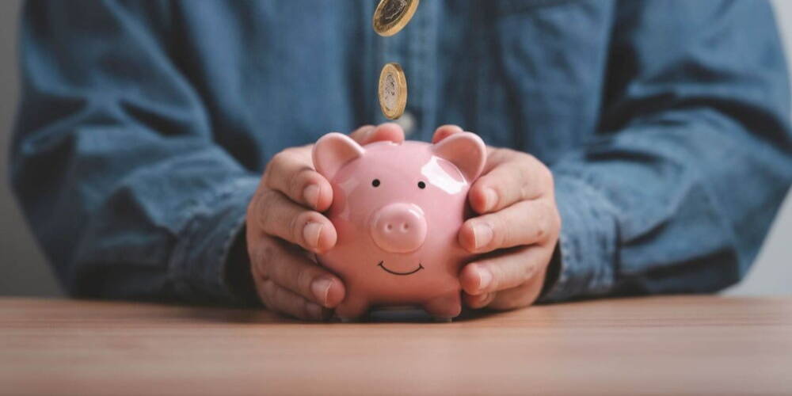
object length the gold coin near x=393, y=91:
0.027 m
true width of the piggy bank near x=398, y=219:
0.075 m
